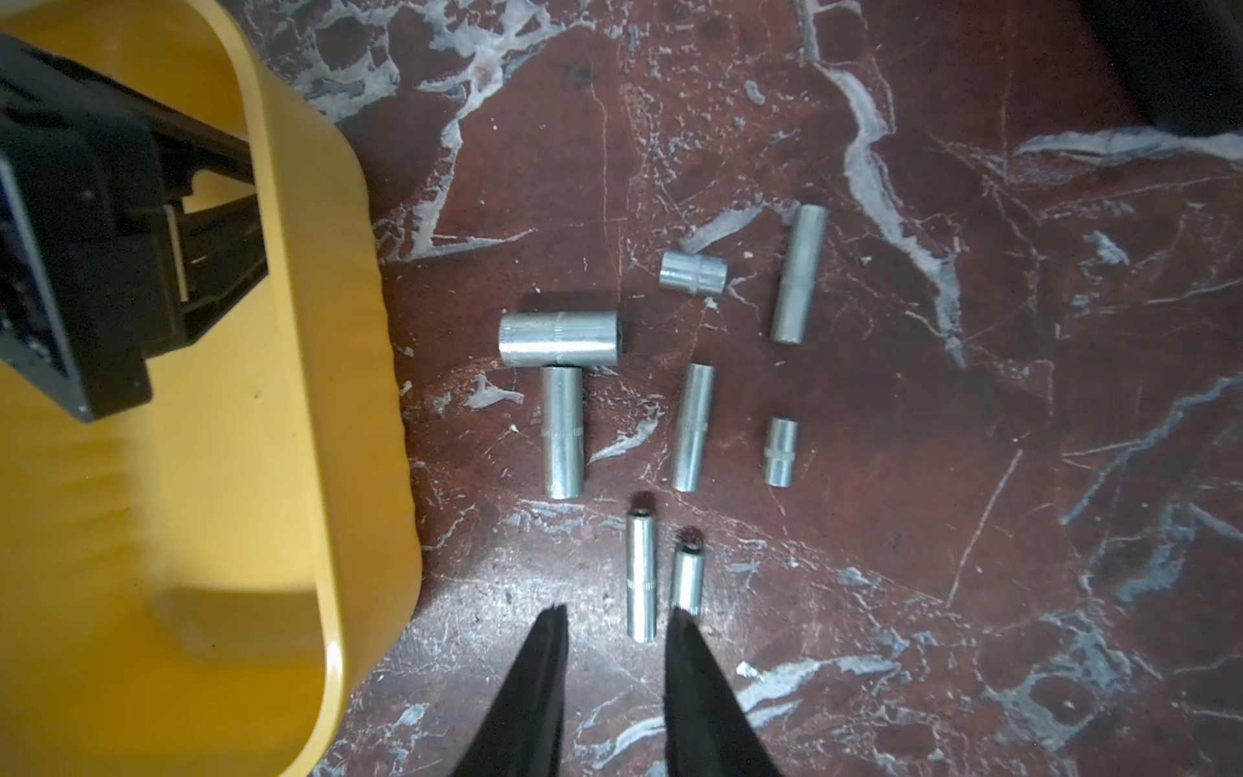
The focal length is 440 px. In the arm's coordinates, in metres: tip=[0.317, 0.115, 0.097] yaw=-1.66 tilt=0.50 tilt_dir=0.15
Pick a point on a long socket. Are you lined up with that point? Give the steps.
Long socket: at (800, 265)
Where the gripper would land: (639, 523)
Gap right in the image ≈ 0.059 m
Gap up in the image ≈ 0.092 m
Image right, in the arm's axes = (cos(yaw), sin(yaw)) = (cos(-1.66), sin(-1.66)) = (-0.089, -0.996)
Image up, in the arm's axes = (-sin(yaw), cos(yaw)) = (0.996, -0.089)
Move = gap right × image right + gap up × image up = 0.059 × (-0.089, -0.996) + 0.092 × (0.996, -0.089) = (0.086, -0.067) m
Goal = tip + move = (0.317, 0.115) + (0.086, -0.067) = (0.403, 0.048) m
Length of the move = √(0.086² + (-0.067)²) = 0.109 m
Lined up (within 0.02 m)? 0.109 ≥ 0.02, so no
